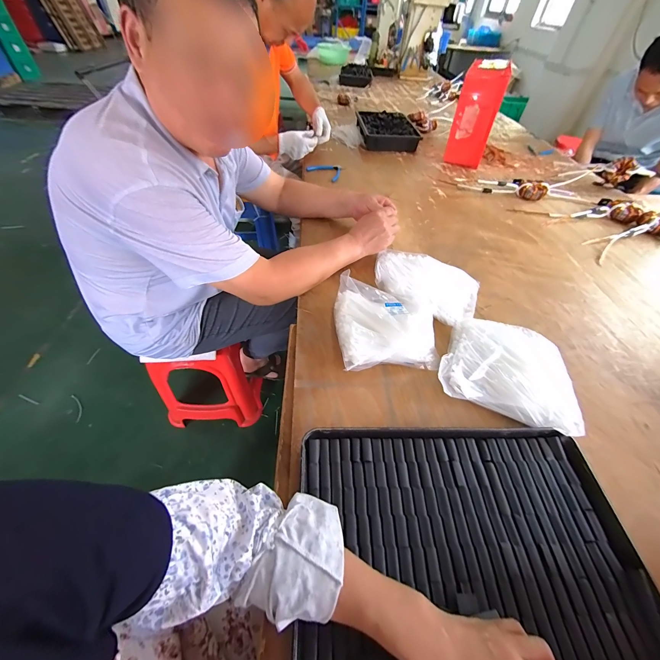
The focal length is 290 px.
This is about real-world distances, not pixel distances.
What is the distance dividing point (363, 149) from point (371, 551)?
139.6 cm

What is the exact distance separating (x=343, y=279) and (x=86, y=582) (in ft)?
1.730

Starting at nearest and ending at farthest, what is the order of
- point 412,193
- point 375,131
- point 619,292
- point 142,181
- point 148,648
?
point 148,648
point 142,181
point 619,292
point 412,193
point 375,131

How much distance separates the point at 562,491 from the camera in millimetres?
381

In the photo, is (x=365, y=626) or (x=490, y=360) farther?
(x=490, y=360)

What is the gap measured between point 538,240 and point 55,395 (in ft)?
6.056

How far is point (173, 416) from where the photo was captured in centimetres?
114.8

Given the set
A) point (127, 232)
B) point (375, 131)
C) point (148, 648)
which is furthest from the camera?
point (375, 131)

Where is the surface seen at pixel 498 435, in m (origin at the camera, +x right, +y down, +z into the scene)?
(0.242, 0.151, 0.423)

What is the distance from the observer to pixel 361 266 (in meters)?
0.704

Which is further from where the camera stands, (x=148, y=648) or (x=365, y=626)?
(x=148, y=648)

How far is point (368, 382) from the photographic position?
0.500 metres

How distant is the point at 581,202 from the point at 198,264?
124.4 cm

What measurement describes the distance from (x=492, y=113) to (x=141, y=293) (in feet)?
4.134

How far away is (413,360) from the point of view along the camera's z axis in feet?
1.694

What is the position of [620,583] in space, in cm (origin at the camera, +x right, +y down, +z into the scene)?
(31.8, 27.7, 32.1)

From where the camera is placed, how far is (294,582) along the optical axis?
0.267 metres

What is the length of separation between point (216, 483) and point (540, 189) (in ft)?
4.053

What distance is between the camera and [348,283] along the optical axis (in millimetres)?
596

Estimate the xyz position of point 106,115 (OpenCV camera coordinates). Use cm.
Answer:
(-32.9, -31.5, 43.1)

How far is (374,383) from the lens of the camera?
0.499m

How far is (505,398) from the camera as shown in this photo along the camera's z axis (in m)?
0.451

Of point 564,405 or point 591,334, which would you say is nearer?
point 564,405
